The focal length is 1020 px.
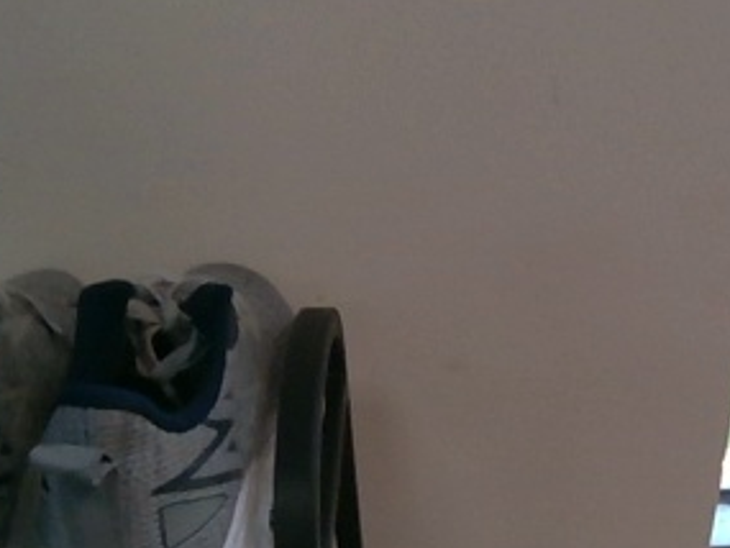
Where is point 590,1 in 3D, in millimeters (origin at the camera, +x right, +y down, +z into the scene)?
(107, -128, 495)

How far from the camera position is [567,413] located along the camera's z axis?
1.975 feet

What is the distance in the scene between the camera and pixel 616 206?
542 millimetres

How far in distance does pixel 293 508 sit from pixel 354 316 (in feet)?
0.602

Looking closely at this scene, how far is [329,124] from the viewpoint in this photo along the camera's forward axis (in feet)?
1.725

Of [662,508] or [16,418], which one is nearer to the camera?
[16,418]

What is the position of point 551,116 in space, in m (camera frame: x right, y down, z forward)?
(0.095, -0.078, 0.520)

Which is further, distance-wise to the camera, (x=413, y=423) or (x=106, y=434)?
(x=413, y=423)

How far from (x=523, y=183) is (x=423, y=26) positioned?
9.4cm

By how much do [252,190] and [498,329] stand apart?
0.155m

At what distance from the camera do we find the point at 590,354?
1.914ft

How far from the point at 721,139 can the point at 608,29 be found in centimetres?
8.4

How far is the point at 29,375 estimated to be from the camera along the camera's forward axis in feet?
1.348

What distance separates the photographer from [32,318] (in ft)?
1.377

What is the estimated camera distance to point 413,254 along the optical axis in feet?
1.824

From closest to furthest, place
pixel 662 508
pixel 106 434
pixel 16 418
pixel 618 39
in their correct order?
1. pixel 106 434
2. pixel 16 418
3. pixel 618 39
4. pixel 662 508

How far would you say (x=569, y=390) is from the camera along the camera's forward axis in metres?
0.594

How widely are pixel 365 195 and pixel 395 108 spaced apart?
4.8cm

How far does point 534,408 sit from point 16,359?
308mm

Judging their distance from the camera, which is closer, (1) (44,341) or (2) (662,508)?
(1) (44,341)

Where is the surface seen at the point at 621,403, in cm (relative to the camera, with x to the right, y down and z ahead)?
(15.4, 7.7, 59.8)

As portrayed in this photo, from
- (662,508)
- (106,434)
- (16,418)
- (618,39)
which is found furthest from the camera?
(662,508)

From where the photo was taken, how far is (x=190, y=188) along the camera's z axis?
1.780 ft
